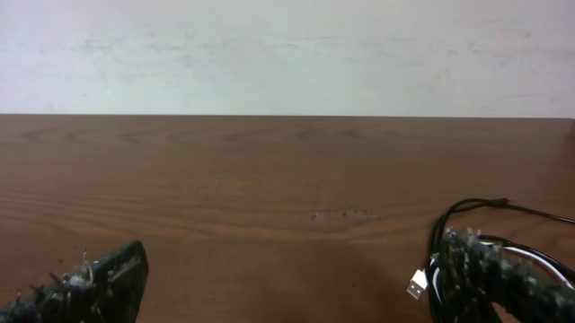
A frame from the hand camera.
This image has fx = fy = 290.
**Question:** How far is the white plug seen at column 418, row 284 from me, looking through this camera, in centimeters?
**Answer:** 27.1 cm

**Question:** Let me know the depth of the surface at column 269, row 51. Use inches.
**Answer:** 21.5 in

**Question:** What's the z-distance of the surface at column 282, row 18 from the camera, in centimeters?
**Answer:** 51.6 cm

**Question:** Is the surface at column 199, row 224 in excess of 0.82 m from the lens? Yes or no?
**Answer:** no

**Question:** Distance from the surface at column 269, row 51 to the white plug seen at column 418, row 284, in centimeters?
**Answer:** 44.9 cm

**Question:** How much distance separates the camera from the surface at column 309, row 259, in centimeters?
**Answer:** 29.8 cm

